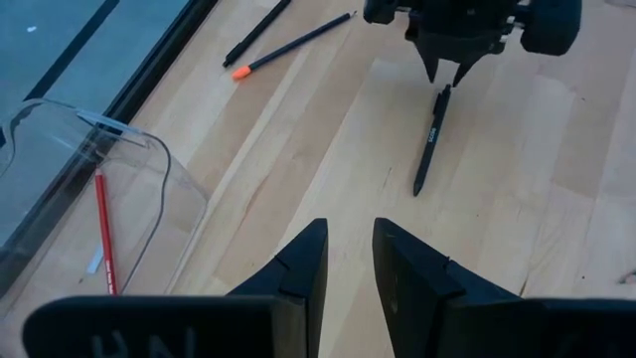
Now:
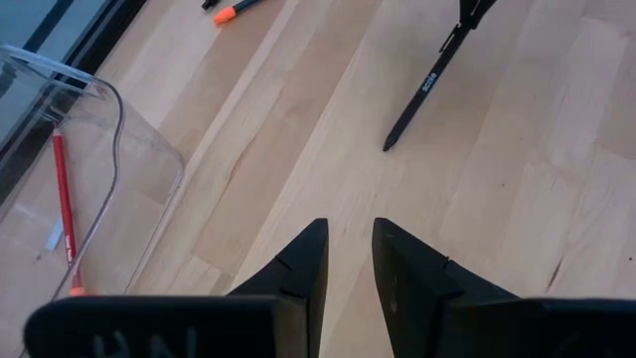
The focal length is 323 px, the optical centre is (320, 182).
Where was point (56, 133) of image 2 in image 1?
[98, 173]
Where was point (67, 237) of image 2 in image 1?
[107, 261]
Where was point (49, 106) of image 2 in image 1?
[94, 150]
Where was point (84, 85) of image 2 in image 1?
[121, 132]
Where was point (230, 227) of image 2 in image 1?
[246, 252]
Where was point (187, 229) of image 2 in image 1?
[210, 254]
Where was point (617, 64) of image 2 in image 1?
[566, 114]
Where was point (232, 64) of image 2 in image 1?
[247, 113]
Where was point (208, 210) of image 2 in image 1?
[228, 238]
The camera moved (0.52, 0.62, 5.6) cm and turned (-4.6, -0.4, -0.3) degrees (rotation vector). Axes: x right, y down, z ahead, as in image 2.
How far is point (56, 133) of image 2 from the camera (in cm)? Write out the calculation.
In image 1: (98, 173)
Lens distortion: small
Without the rotation = (98, 173) rotated by (4.6, 0.4, 0.3) degrees = (100, 146)
Parallax in x = 100 − 56 = 44 px
Pixels from centre = 100 − 320 = -220 px
Depth = (focal length × move right − pixels from centre × move ahead) / parallax = (323 × 0.52 − (-220) × 5.6) / 44 = (167.96 − (-1232)) / 44 = 1399.96 / 44 = 31.8 cm
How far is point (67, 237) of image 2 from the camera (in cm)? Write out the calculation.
In image 1: (107, 261)
Lens distortion: small
Without the rotation = (107, 261) rotated by (4.6, 0.4, 0.3) degrees = (113, 233)
Parallax in x = 113 − 67 = 46 px
Pixels from centre = 113 − 320 = -207 px
Depth = (focal length × move right − pixels from centre × move ahead) / parallax = (323 × 0.52 − (-207) × 5.6) / 46 = (167.96 − (-1159.2)) / 46 = 1327.16 / 46 = 28.9 cm
